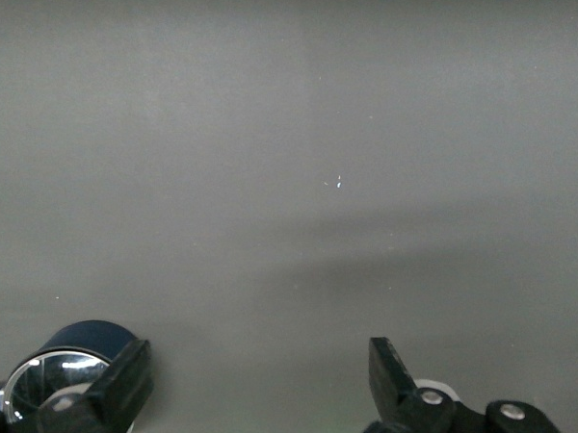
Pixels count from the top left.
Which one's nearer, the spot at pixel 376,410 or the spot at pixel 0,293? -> the spot at pixel 0,293
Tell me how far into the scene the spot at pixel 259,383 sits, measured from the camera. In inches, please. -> 23.7 inches
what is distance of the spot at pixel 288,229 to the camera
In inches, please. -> 21.7 inches
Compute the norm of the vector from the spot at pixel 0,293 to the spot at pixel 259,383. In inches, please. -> 16.3 inches
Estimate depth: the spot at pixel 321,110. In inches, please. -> 20.4 inches
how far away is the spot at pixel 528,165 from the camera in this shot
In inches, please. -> 21.9 inches
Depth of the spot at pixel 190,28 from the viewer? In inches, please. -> 19.1 inches
